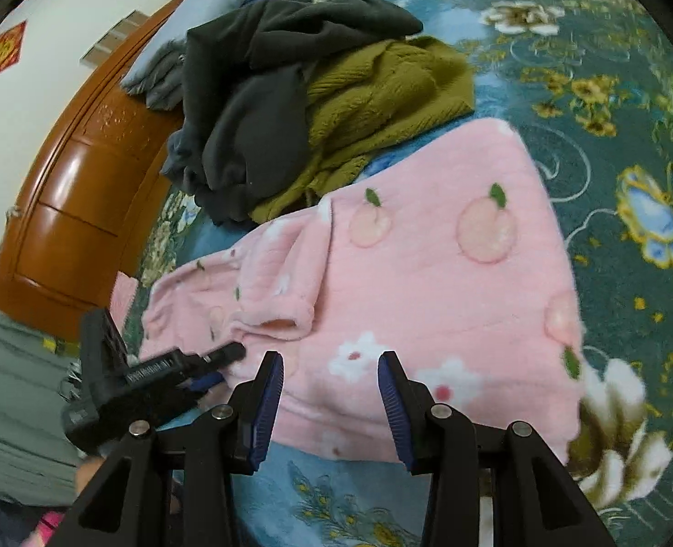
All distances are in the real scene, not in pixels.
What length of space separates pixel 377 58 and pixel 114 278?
1.08m

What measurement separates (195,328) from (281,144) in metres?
0.28

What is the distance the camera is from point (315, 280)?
236mm

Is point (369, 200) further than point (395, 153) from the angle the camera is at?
No

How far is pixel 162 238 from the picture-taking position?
0.76 meters

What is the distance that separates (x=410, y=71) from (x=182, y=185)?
43.5 centimetres

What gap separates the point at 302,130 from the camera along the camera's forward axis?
27.8cm

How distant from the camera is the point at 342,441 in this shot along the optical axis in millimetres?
191

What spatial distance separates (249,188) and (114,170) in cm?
88.2

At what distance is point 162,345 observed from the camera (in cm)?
40.8

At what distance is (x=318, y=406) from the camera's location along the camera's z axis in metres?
0.21

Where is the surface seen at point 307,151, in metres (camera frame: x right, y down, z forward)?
(-0.031, -0.138, 0.298)

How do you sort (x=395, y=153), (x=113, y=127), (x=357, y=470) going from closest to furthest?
(x=357, y=470), (x=395, y=153), (x=113, y=127)

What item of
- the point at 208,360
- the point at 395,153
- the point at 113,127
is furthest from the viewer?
the point at 113,127

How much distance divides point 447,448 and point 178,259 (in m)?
0.69

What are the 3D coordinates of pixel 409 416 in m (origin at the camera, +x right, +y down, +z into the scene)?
(0.023, 0.043, 0.077)

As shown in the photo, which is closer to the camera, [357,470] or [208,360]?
[357,470]

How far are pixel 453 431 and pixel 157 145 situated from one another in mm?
1199

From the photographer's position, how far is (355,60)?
0.769 ft

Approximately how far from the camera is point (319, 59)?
0.24 metres

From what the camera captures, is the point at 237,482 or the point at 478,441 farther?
the point at 237,482

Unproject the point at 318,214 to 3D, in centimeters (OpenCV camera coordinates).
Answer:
(-1.7, -5.5, 26.1)

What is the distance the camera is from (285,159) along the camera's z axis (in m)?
0.30
